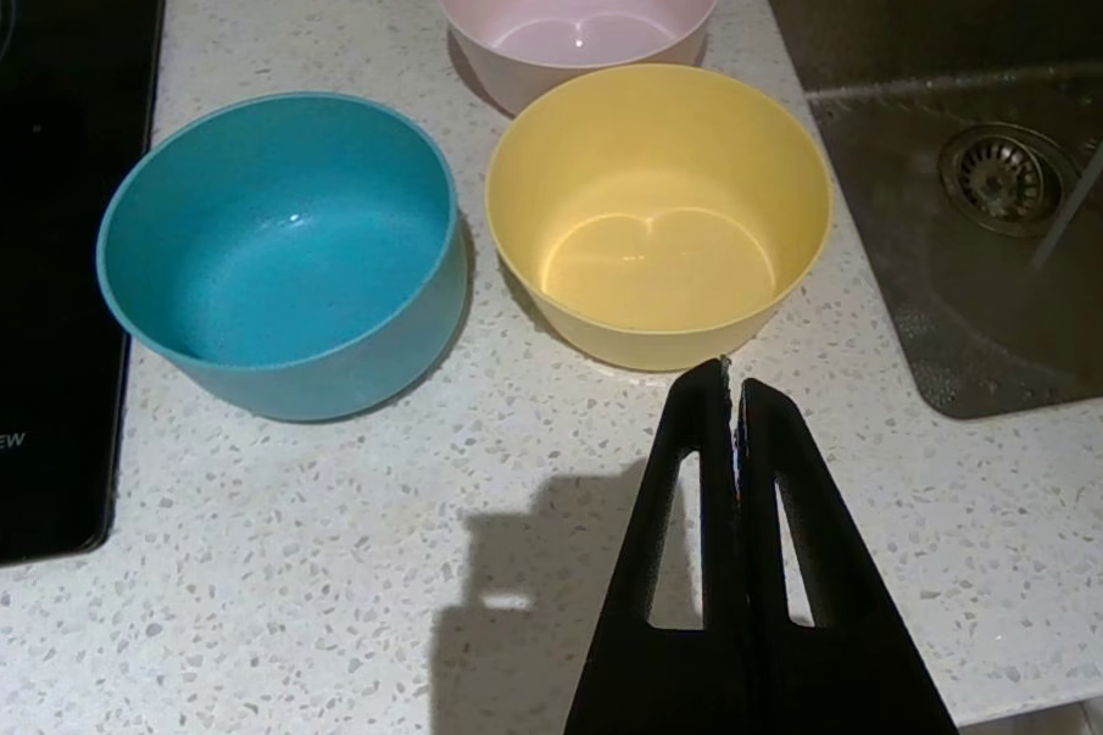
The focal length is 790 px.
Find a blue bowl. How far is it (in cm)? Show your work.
Pixel: (280, 246)
Edges: (254, 99), (309, 422)
Apparent span = sqrt((309 - 254)**2 + (422 - 99)**2) = 328 px
Real span ~ 11.6 cm
Distance = focal length * real span / apparent span = 790 * 11.6 / 328 = 27.9 cm
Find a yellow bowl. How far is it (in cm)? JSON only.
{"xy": [656, 210], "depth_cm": 31.5}
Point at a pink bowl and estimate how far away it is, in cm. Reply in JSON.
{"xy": [579, 21], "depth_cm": 36.9}
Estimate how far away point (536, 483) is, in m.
0.265
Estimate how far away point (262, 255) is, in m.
0.297
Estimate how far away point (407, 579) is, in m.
0.250
